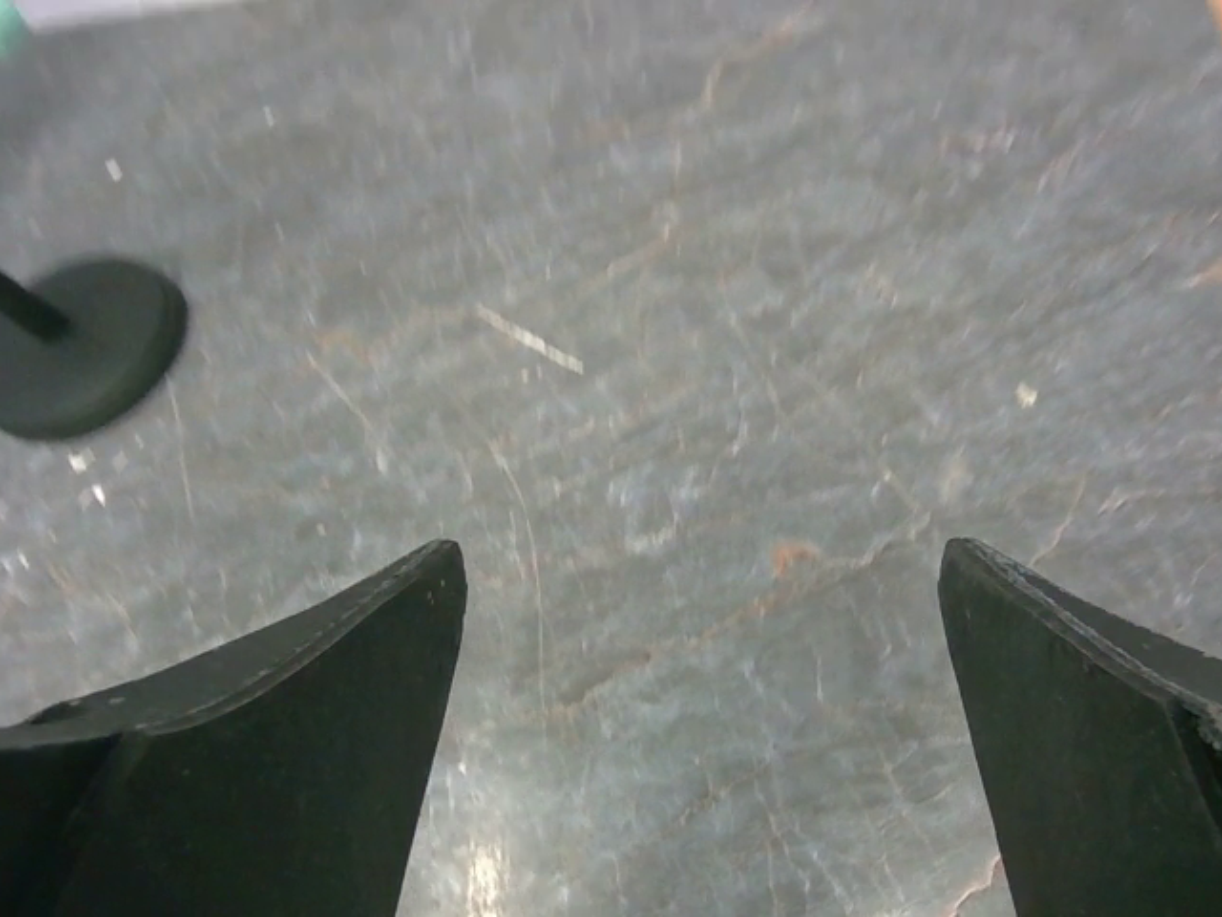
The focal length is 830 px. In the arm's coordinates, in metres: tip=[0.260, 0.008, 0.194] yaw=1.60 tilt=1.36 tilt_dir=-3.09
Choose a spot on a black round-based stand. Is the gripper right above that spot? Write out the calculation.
Black round-based stand: pixel (77, 348)
Where the gripper would land: (770, 726)
Gap right in the image ~ -0.342 m
Gap up in the image ~ 0.186 m
Image right, in the arm's axes = (cos(yaw), sin(yaw)) = (cos(1.60), sin(1.60)) = (-0.029, 1.000)
Image up, in the arm's axes = (-sin(yaw), cos(yaw)) = (-1.000, -0.029)
Move = gap right * image right + gap up * image up = -0.342 * (-0.029, 1.000) + 0.186 * (-1.000, -0.029) = (-0.176, -0.347) m
Goal = tip + move = (0.260, 0.008) + (-0.176, -0.347) = (0.084, -0.339) m
Distance to move = sqrt((-0.176)**2 + (-0.347)**2) = 0.389 m
Lined up (within 0.02 m)? 0.389 >= 0.02, so no
